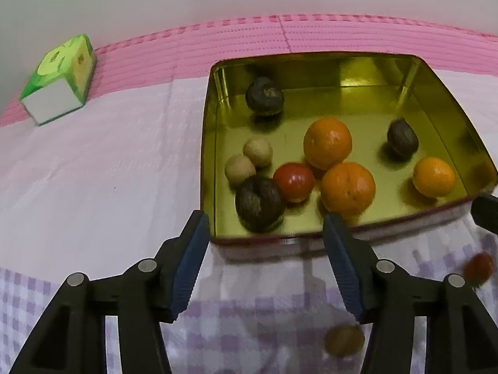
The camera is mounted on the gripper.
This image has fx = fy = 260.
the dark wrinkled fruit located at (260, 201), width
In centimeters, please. Something like 4 centimeters.
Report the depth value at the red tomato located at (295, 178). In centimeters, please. 18 centimeters, roughly.
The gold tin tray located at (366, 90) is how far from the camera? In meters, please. Around 0.28 meters.
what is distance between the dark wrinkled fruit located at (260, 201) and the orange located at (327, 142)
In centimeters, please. Estimated: 7 centimeters.
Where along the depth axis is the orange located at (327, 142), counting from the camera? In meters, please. The depth is 0.19 meters.
